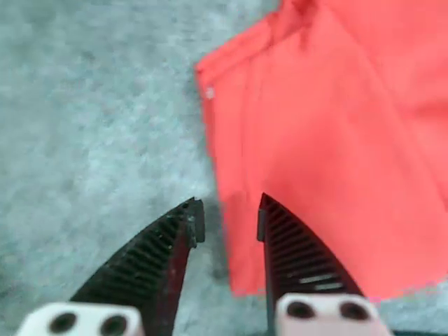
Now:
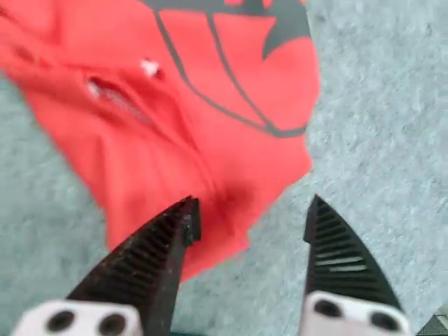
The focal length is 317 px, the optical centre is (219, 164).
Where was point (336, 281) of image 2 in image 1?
on the gripper
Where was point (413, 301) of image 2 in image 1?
out of view
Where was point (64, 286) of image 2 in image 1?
hidden
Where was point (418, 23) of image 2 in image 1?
out of view
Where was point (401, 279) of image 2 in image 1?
out of view
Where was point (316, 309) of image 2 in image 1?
on the gripper
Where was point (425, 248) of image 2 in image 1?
out of view
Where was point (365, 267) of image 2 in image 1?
on the gripper
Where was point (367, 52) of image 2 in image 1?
out of view
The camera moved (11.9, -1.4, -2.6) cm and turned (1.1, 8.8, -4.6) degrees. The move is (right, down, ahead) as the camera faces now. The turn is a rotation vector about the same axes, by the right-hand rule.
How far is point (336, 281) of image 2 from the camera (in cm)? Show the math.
Same point in image 1: it moves with the camera, so can't triangulate
Depth by eye ≈ 9.0 cm
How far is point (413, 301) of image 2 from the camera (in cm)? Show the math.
Same point in image 1: out of view, so can't triangulate
Depth by eye ≈ 29.9 cm
